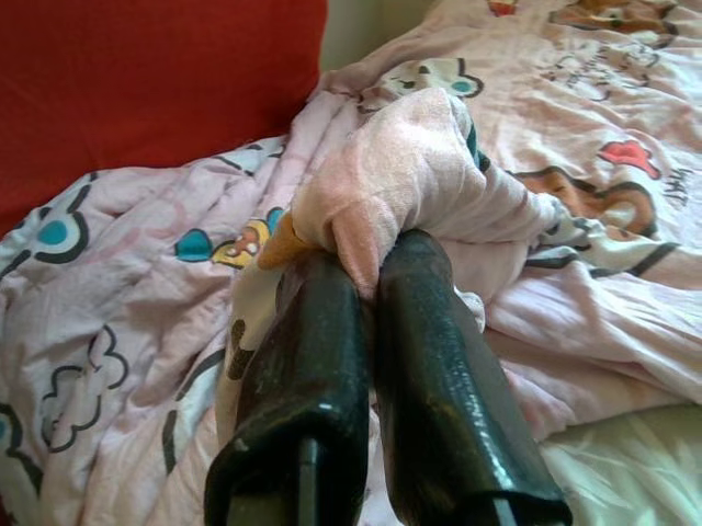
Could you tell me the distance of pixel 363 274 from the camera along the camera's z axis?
7.5 centimetres

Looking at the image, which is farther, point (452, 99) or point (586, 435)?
point (586, 435)

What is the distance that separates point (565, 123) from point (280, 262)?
593mm

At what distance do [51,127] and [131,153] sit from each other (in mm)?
101

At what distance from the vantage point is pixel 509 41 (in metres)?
0.761

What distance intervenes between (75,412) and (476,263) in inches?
14.99

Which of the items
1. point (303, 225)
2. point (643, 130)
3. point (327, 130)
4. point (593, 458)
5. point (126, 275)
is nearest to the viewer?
point (303, 225)

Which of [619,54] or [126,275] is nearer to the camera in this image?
[126,275]

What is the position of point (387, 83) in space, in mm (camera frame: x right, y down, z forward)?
(65, -291, 725)

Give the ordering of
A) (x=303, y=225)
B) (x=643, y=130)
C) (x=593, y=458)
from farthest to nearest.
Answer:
(x=643, y=130)
(x=593, y=458)
(x=303, y=225)

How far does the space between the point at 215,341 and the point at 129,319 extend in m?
0.080

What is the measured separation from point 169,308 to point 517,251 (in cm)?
33.4

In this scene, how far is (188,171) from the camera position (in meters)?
0.520

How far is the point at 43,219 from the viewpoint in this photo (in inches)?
17.29

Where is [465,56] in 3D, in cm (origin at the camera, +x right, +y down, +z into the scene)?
(19.9, -34.4, 73.9)

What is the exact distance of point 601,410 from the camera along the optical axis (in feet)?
1.102

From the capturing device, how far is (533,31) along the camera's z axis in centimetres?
77.5

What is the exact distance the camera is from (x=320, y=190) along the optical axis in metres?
0.081

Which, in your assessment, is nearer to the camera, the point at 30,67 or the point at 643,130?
the point at 30,67

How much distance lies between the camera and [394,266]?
7.5cm

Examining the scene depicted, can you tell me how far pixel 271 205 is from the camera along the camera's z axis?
1.622 ft

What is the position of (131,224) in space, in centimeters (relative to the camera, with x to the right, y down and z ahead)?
(-22.3, -3.6, 44.9)

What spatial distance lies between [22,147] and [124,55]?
12.8 cm
